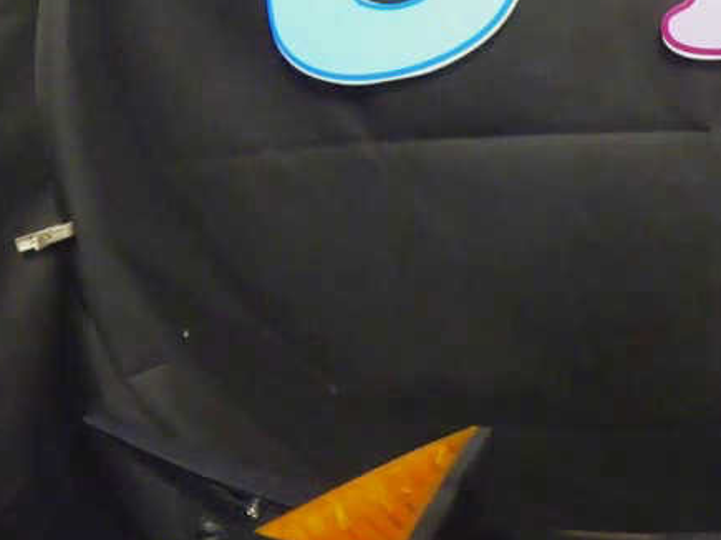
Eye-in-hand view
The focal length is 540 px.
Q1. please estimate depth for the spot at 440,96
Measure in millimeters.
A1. It's 473 mm away.

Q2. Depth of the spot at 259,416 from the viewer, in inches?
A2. I'd say 35.1 in.

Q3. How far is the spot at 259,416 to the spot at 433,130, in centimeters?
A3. Estimated: 63.5 cm.

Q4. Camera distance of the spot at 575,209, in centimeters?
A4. Roughly 45.4 cm from the viewpoint.

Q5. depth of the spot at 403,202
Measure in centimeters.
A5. 54.3 cm or so.

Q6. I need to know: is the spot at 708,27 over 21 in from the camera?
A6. no

